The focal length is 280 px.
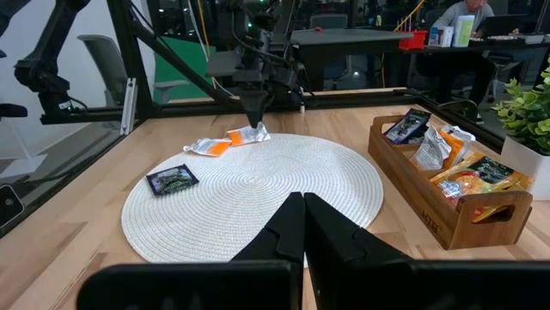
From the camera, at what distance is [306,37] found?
1.125 meters

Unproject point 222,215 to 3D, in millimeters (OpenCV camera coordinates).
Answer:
(-74, 77, 363)

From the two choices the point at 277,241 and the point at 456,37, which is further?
the point at 456,37

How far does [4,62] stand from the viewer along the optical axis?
2.085m

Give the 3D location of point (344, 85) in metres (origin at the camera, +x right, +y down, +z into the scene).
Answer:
(0.794, -0.854, 3.365)

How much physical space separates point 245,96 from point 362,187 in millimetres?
297

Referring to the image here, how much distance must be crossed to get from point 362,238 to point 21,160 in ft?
11.351

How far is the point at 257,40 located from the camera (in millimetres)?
531

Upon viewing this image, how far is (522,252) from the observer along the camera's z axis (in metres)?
0.284

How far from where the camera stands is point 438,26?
203.5 centimetres

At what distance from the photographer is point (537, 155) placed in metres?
0.328

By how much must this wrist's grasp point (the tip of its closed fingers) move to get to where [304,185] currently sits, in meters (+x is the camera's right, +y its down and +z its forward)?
(0.028, 0.025, 0.306)

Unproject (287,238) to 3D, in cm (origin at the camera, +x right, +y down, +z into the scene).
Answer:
(0.2, 2.0, 6.8)

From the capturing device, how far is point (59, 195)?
42.2cm

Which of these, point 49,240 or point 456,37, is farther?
point 456,37

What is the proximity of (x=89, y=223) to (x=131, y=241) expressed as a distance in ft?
0.267

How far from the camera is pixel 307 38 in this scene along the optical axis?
1.095 m

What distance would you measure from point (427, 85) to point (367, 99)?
2488 millimetres

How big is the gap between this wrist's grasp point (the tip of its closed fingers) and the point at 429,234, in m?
0.269

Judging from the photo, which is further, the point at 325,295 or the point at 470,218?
the point at 470,218

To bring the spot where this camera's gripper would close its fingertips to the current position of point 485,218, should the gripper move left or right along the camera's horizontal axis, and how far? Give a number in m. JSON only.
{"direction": "right", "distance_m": 0.203}

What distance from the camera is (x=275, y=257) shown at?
5.9cm

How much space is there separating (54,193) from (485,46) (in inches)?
96.47

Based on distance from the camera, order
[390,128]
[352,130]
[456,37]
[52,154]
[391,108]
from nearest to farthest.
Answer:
[390,128] → [352,130] → [391,108] → [456,37] → [52,154]

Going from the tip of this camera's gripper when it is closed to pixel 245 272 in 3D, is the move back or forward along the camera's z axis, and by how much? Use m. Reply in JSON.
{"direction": "back", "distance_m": 0.075}

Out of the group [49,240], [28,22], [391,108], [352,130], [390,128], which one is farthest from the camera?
[28,22]

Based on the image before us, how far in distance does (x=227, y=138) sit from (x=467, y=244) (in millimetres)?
454
